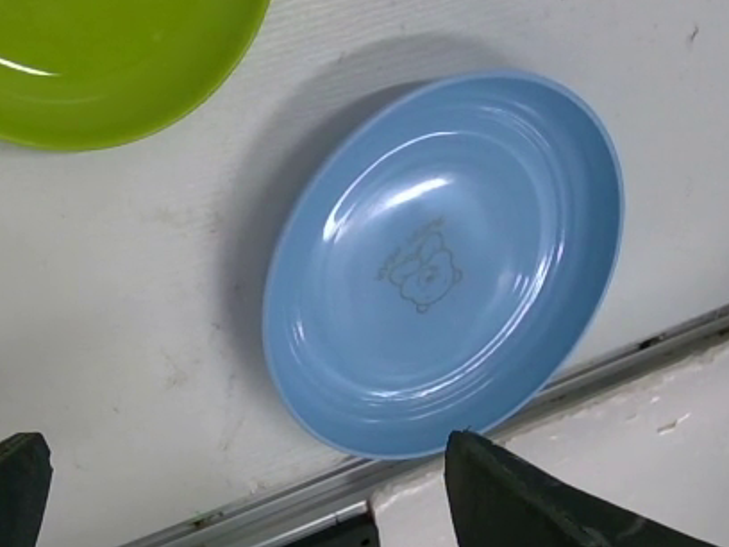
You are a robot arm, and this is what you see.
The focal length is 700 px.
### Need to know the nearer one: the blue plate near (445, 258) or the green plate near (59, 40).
The green plate

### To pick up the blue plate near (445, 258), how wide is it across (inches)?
7.6 inches

